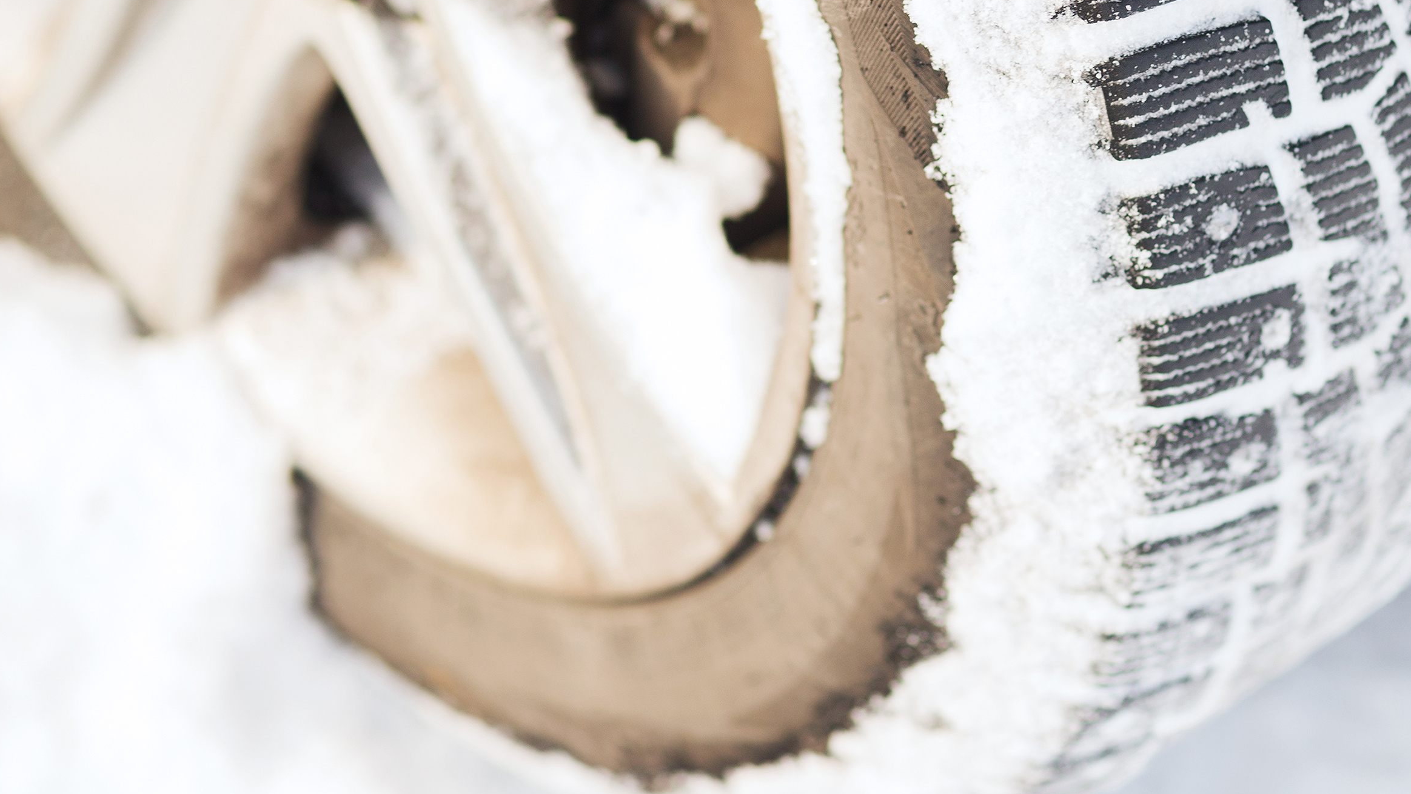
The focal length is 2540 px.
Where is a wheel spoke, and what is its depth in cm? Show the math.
Pixel: (524, 310)
Opposite edges: (348, 6), (673, 568)
Span in pixels = sqrt((673 - 348)^2 + (568 - 6)^2) = 649 px
Actual span ≈ 15.0 cm
Depth = focal length * actual span / span in pixels = 2540 * 15.0 / 649 = 58.7 cm
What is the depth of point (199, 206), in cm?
67.2
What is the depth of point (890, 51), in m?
0.44
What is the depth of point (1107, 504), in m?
0.46
